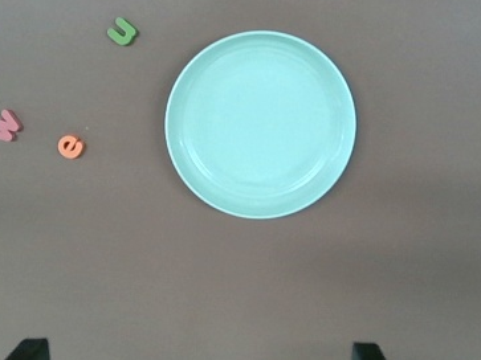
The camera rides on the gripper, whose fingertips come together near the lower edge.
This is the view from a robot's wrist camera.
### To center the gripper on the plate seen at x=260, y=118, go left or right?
right

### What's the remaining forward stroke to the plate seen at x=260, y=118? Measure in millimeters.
396 millimeters

